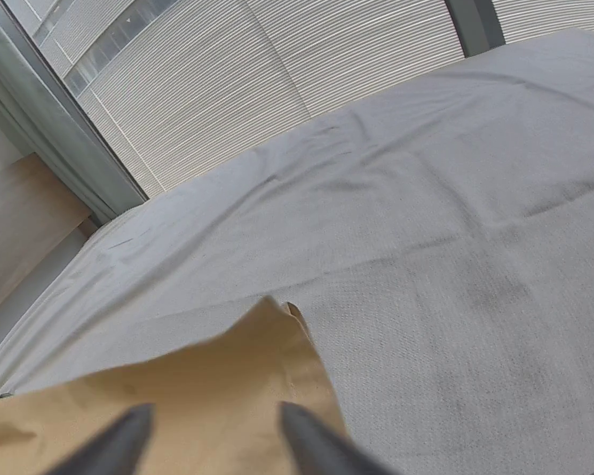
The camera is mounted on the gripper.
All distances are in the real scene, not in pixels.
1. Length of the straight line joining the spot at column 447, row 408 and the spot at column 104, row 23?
51.5in.
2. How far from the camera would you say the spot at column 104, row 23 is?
28.2in.
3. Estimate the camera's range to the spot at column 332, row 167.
17.3in.
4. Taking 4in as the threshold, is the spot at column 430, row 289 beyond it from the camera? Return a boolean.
True
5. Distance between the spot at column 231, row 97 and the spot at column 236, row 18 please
10.5in.
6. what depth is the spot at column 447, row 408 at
5.1in.
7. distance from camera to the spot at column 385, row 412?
5.5in.
